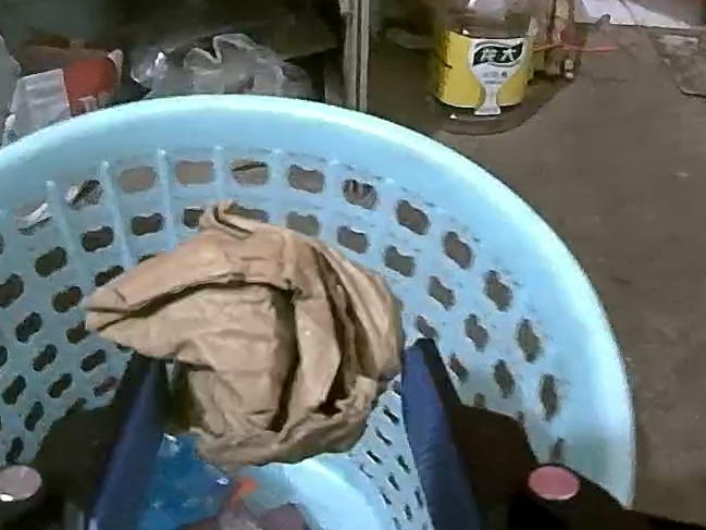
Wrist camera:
Query: In image coordinates where x increases rightward, what sign, positive or negative, does the horizontal displacement from the plastic bottle located at [486, 19] to the trash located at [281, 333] have?
Result: negative
Query: With the trash in the right hand and the plastic bottle located at [486, 19] in the left, each pinched across its width, which hand has the smaller gap between its fingers, left arm or right arm?
Result: right arm
Query: Is a leftward move in the image the correct choice for getting from the plastic bottle located at [486, 19] to the trash?
Result: yes
Query: Held up at the same distance, which would hide a larger area of the wall behind it, the plastic bottle located at [486, 19] or the trash?
Result: the plastic bottle
